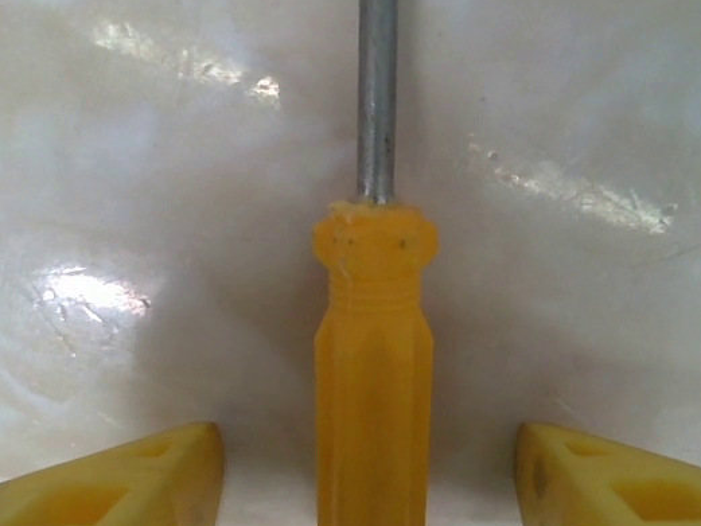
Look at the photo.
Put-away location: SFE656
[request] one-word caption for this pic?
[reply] Screwdriver
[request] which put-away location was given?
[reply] The put-away location is SFE656.
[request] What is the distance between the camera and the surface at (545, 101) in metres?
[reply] 0.078
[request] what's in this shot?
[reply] A screwdriver with a yellow handle and a metal shaft lies on a shiny, scuffed, pale surface between two yellow gripper fingers.
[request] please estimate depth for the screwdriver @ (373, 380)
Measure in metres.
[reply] 0.073
